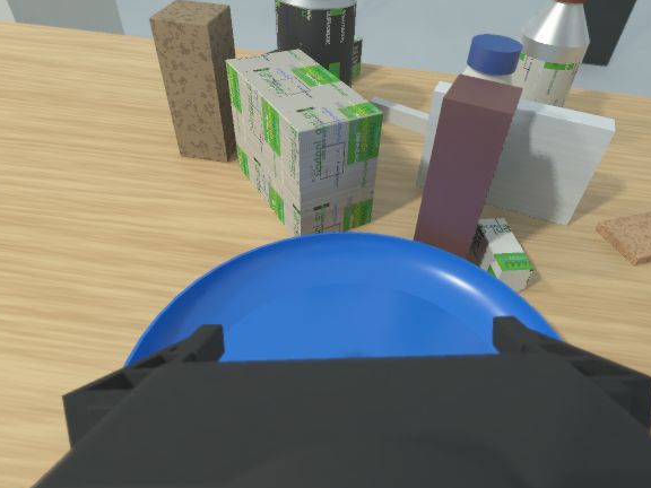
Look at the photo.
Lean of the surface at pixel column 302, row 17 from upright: 0 deg
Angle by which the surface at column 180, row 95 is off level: 90 deg
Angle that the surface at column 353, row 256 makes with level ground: 40 deg
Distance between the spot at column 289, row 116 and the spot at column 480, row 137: 11.4 cm
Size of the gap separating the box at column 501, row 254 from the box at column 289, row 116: 7.6 cm
